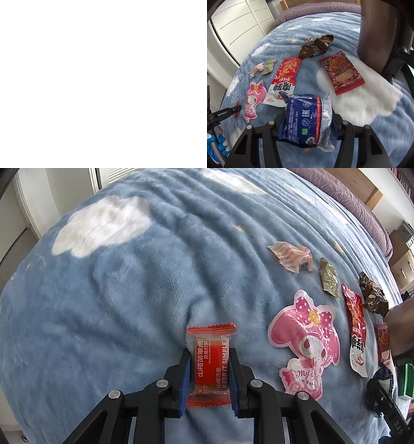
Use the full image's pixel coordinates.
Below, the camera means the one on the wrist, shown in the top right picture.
what is distance of the pink character pouch @ (252, 102) to the camera
Answer in m. Just the number.
Answer:
0.169
closer one? point (362, 96) / the crumpled dark brown packet @ (317, 47)
Answer:
point (362, 96)
Under 0.024 meters from the camera, point (344, 147)?
Answer:
no
Could you estimate how far the dark red noodle-snack packet @ (341, 72) is from the camera? Answer in m. Just the number.
Answer:
0.132
Depth reading at point (321, 32)? Answer in m. Just the number.
Answer:
0.257
Depth difference? point (272, 25) vs. point (323, 88). Answer in m. Just the number.
Answer:
0.998
If you stretched a string from the crumpled dark brown packet @ (317, 47) straight to the pink character pouch @ (252, 102), how long would it be? Answer in m. Just the number.
Answer:
0.211
